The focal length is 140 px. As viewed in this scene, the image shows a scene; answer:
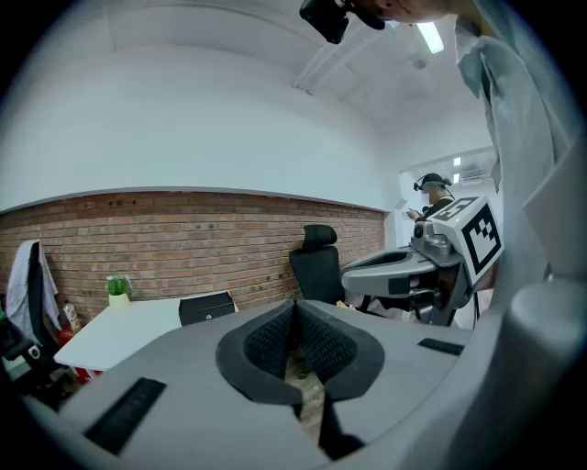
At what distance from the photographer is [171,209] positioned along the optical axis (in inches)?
29.05

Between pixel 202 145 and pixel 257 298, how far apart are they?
1.179m

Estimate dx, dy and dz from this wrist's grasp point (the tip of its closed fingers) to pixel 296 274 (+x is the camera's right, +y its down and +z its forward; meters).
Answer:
(0.024, 0.270, 0.896)

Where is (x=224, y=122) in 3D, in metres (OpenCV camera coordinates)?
(-0.502, -0.808, 0.795)

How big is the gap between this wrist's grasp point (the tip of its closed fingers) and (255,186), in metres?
0.928

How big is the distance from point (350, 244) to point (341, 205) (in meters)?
0.507

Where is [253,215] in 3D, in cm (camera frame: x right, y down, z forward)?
(-30.3, -13.1, 104.7)

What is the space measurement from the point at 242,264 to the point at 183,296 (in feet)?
1.555

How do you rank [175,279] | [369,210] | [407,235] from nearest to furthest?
[175,279], [369,210], [407,235]

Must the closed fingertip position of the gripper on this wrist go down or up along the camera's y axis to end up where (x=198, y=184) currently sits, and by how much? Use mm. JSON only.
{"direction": "up", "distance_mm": 340}

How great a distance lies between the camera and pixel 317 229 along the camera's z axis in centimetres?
111.8

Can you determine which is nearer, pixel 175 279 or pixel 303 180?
pixel 175 279

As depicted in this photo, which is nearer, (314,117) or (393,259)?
(393,259)

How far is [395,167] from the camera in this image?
2082mm

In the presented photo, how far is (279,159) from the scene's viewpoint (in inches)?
40.44

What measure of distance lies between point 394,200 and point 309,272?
7.202 feet

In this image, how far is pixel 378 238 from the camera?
2.081 meters

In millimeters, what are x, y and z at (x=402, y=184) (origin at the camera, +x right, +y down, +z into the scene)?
(2039, -875, 2091)

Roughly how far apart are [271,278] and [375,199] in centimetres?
181.4

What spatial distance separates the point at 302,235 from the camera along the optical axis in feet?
4.172

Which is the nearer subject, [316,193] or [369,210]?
[316,193]

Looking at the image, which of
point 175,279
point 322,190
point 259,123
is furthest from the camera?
point 322,190

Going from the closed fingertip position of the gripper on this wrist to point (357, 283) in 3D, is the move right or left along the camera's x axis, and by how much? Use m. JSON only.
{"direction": "right", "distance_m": 0.060}

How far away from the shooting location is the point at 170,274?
0.706m

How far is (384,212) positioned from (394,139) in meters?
1.521

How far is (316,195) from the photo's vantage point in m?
1.216

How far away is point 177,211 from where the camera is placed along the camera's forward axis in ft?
2.498
